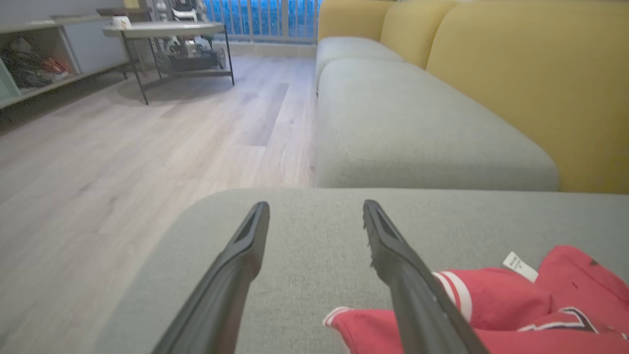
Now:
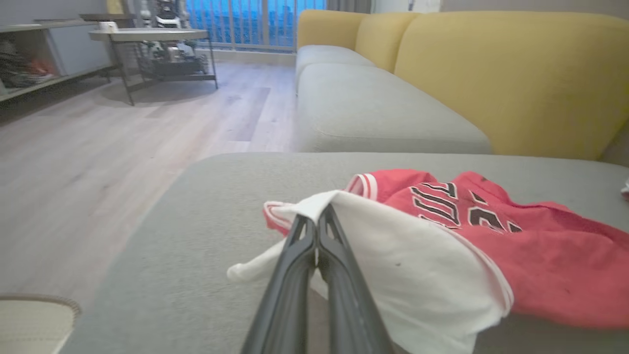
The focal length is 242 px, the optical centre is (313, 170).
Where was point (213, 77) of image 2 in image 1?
[230, 73]
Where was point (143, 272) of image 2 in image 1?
out of view
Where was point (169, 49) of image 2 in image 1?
[186, 43]
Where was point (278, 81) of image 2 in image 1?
[297, 76]
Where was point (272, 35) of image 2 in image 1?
[292, 24]
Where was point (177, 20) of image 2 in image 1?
[193, 13]
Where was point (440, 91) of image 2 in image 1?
[487, 96]
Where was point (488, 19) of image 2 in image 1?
[555, 12]
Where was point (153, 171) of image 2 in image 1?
[163, 181]
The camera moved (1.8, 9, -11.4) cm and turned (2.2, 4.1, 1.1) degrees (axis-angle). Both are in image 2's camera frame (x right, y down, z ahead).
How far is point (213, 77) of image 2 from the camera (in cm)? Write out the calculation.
Match in image 1: (230, 73)
Lens distortion: small
Corrected for the turn = (230, 73) rotated by (-2.2, -4.1, -1.1) degrees = (210, 83)
Shift in y = 83 − 77 = 6 px, too small to triangulate
Estimated depth ≈ 205.1 cm
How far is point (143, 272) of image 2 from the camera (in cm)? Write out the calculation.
Match in image 1: out of view, so can't triangulate
Estimated depth ≈ 25.2 cm
